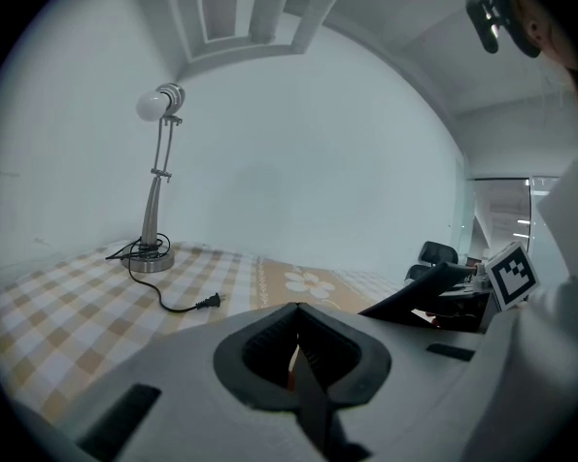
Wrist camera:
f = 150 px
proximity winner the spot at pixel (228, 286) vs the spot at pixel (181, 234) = spot at pixel (228, 286)
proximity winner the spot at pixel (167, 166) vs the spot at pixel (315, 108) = spot at pixel (167, 166)
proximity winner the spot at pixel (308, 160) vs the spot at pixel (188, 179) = spot at pixel (188, 179)
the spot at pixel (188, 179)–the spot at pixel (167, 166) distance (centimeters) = 11.2
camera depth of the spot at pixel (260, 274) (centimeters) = 46.2
